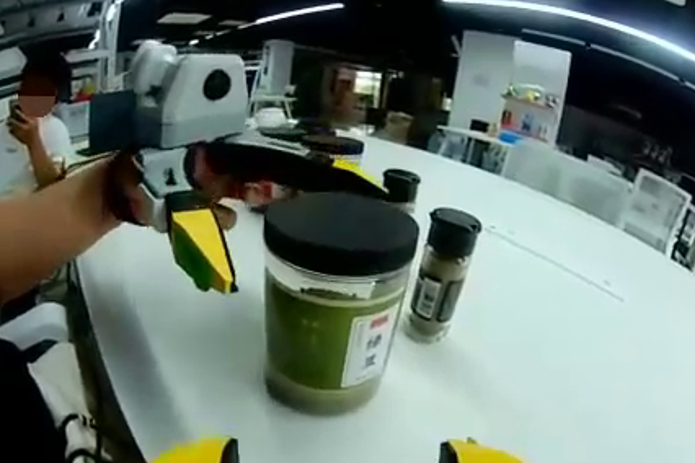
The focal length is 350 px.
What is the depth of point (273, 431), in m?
0.20
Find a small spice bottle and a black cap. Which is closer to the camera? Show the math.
Small spice bottle: pixel (454, 230), depth ≈ 23.3 cm
Black cap: pixel (346, 235), depth ≈ 16.2 cm
Depths: 16.2 < 23.3
Closer: black cap
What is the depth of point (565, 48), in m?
3.28
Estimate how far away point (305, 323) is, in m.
0.17
